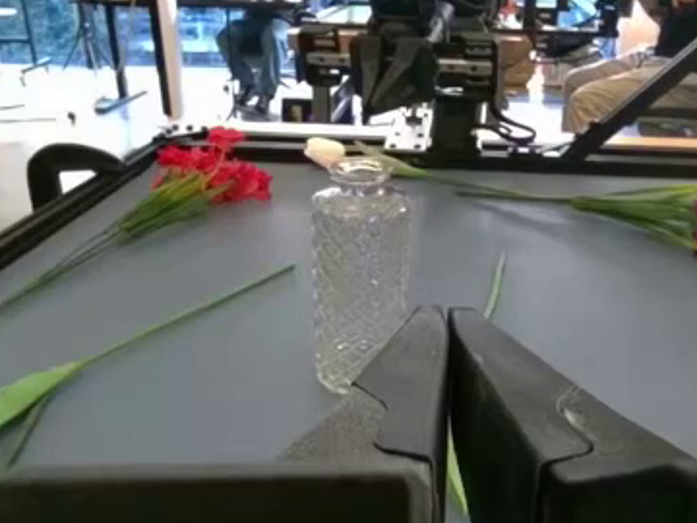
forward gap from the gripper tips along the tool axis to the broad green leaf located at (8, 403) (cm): 19
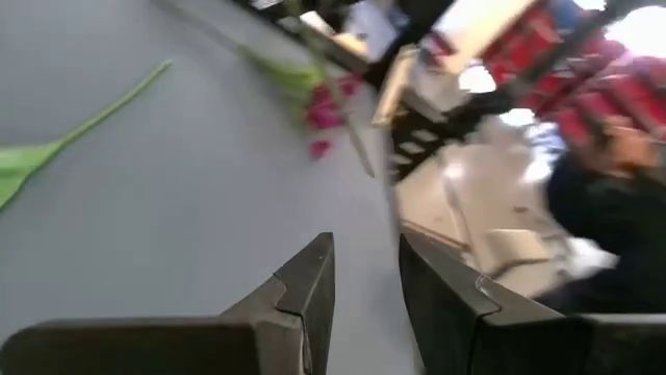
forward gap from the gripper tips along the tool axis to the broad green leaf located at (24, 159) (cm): 12
